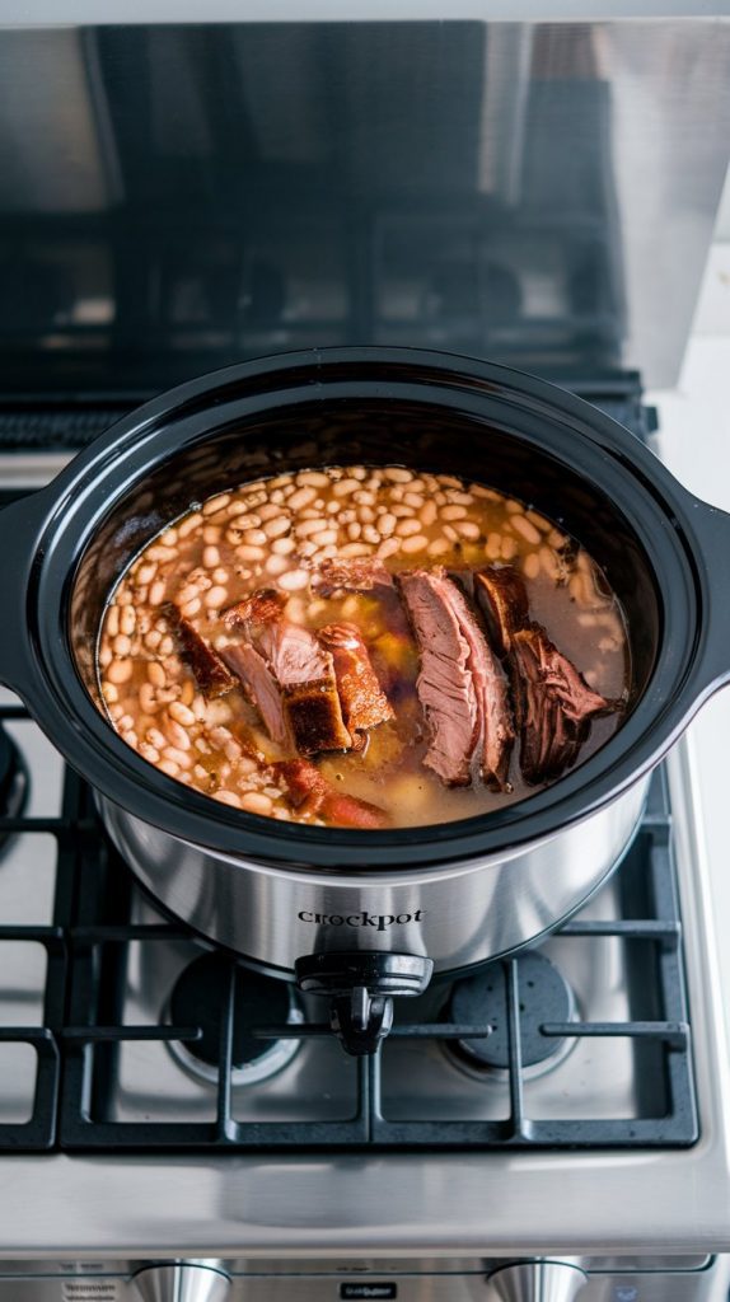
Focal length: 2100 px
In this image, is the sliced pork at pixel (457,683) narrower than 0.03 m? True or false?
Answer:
False.
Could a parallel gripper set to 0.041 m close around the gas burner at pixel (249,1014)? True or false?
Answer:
False.
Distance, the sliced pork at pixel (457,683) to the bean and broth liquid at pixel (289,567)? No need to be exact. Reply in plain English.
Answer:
The sliced pork at pixel (457,683) and the bean and broth liquid at pixel (289,567) sit about 0.14 m from each other.
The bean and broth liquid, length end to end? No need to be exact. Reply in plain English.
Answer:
The actual length of the bean and broth liquid is close to 0.29 m.
